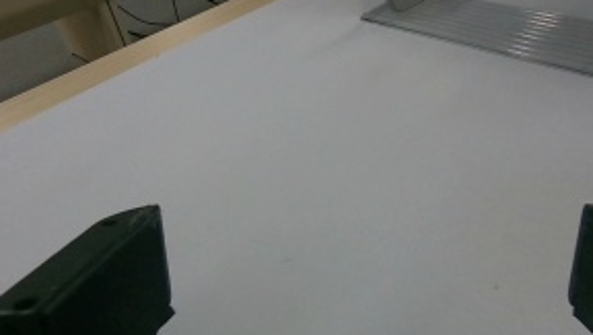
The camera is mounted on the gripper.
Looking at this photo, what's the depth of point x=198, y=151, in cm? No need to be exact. 31 cm.
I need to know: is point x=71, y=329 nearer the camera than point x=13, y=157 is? Yes.
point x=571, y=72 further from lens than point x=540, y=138 Yes.
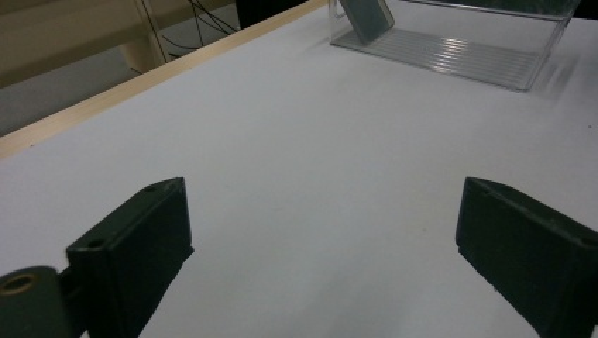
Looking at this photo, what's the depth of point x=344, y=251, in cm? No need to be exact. 20 cm.
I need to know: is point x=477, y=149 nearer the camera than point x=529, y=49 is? Yes.
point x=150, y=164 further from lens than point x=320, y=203 Yes.
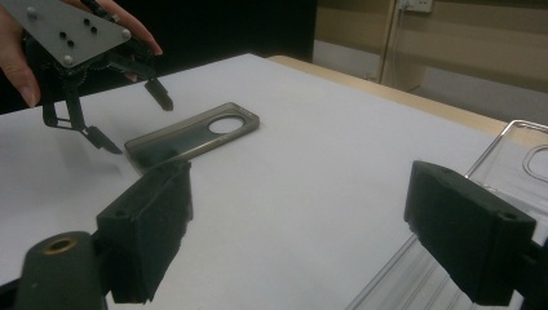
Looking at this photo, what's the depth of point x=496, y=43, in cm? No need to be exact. 132 cm.
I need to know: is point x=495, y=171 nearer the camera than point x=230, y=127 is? Yes.
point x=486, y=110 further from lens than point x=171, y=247 Yes.
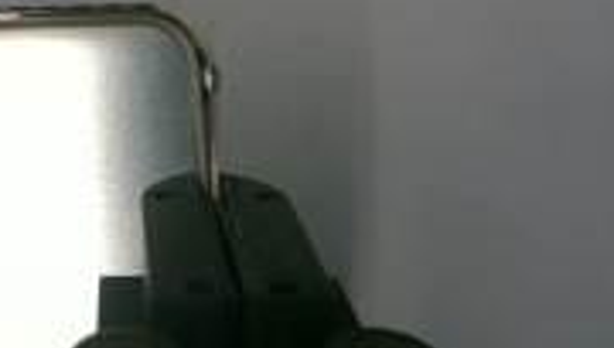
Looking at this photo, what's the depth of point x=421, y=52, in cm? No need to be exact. 16 cm.
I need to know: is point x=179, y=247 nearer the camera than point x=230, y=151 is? Yes.
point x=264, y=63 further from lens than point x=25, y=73 Yes.
